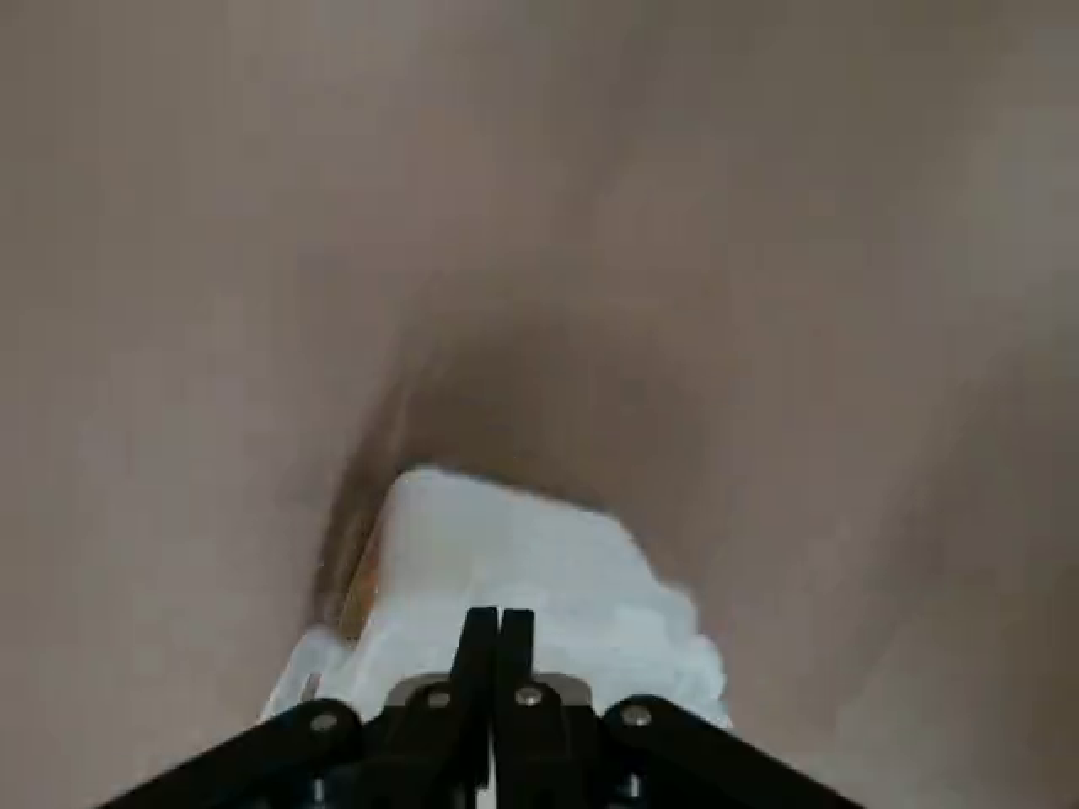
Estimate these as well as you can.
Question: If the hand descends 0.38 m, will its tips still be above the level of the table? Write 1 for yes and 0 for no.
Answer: 0.

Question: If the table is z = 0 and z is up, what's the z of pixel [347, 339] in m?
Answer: It's 0.000 m up.

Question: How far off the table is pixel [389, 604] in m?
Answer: Its height is 0.108 m.

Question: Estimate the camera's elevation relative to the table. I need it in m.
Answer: The camera is at 0.290 m.

